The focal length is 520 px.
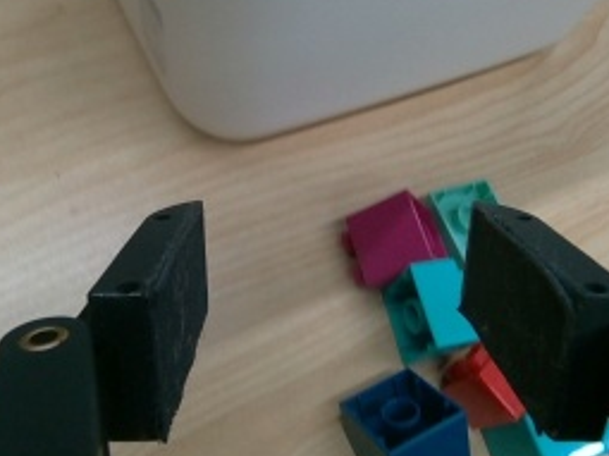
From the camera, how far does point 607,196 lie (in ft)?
0.897

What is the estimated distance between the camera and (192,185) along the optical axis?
0.224 m

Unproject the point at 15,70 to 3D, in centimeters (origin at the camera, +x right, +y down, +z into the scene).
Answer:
(-13.3, -7.2, 23.1)

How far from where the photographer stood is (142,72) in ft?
0.803

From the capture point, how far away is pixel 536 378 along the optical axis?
0.079m

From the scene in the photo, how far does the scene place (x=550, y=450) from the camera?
176 mm

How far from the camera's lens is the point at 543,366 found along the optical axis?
0.253 ft

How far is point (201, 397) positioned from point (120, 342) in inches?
4.98

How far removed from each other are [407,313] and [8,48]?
216 mm

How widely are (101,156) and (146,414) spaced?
0.172 meters

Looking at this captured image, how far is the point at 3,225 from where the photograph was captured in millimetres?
199

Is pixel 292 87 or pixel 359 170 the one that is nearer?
pixel 292 87

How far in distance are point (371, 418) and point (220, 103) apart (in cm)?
13.1

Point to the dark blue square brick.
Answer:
[407, 426]

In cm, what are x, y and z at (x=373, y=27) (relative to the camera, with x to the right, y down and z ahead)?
(2.6, -7.6, 19.5)

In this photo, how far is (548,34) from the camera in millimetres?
279

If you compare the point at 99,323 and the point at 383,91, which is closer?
the point at 99,323

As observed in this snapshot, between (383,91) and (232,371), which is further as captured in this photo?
(383,91)
